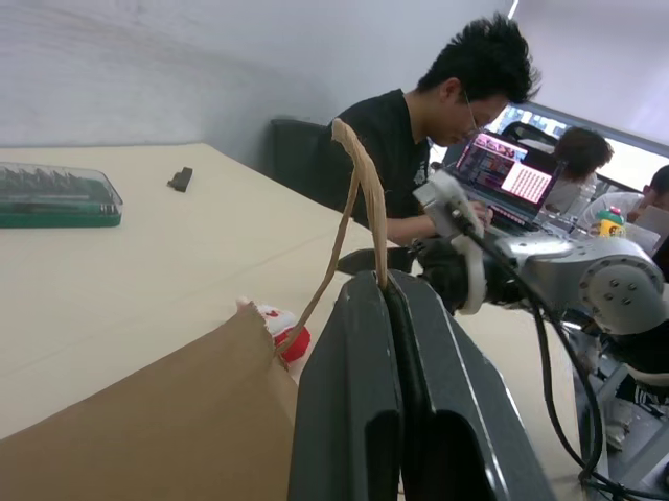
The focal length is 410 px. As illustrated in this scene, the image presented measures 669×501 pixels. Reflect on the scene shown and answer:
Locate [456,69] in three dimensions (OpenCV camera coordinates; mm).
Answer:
(270, -405, 894)

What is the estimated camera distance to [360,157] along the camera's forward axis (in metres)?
0.10

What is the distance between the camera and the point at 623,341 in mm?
325

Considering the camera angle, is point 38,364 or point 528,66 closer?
point 38,364

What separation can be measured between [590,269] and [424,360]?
308mm

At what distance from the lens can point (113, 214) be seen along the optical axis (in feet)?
1.66

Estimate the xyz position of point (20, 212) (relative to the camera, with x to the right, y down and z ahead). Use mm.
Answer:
(-338, -46, 443)

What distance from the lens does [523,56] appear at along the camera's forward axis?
34.34 inches

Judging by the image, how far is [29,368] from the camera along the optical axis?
11.85 inches

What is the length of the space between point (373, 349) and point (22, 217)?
1.689 ft

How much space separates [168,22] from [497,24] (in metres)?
0.67

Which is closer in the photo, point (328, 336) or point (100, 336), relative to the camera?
point (328, 336)

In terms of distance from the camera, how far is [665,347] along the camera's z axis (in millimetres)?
309

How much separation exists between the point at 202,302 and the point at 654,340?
0.41 meters

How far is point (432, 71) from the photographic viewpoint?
3.041 ft

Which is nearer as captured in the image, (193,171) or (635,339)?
(635,339)

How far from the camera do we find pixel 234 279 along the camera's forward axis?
50.4cm
